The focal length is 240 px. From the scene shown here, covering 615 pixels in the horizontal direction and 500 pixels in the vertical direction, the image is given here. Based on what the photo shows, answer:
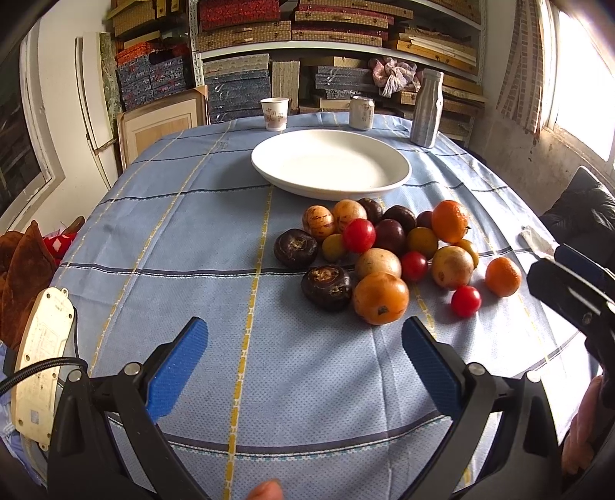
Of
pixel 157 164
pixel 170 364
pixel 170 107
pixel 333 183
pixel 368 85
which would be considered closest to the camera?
pixel 170 364

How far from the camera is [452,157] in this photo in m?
0.471

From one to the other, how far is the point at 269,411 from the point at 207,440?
0.168ft

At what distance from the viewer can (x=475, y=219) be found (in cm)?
29.7

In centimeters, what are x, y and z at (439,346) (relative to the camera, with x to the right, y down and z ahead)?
(5.4, 3.7, 7.8)

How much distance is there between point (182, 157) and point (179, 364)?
51.5 centimetres

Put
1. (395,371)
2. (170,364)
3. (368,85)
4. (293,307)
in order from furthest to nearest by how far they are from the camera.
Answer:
(368,85), (293,307), (395,371), (170,364)

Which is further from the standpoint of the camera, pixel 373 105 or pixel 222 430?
pixel 373 105

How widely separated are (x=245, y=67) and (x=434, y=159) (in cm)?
122.9

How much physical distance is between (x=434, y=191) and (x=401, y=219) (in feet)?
0.523

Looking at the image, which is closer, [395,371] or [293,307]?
[395,371]

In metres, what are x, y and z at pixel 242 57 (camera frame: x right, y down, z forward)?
(-0.356, -1.139, 0.985)

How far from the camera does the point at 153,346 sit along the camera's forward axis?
0.547ft

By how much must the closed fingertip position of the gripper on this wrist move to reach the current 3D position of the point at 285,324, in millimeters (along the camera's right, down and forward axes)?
(-15, 24, 59)

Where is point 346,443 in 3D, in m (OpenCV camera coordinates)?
(0.027, 0.120, 0.112)

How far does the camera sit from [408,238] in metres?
0.233

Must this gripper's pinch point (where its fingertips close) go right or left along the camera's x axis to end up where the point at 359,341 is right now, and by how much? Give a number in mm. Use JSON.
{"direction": "right", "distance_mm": 44}

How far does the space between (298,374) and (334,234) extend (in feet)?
0.461

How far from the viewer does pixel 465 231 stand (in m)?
0.202

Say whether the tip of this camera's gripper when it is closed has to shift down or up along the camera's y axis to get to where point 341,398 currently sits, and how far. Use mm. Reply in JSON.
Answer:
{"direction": "down", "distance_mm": 64}

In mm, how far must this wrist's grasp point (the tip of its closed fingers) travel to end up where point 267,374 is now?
65

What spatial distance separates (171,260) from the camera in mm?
242

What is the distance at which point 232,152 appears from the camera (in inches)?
17.80

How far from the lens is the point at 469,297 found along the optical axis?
0.174 metres

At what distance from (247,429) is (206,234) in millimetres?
221

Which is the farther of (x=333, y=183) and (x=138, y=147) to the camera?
(x=138, y=147)

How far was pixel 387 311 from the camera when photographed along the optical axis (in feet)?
0.557
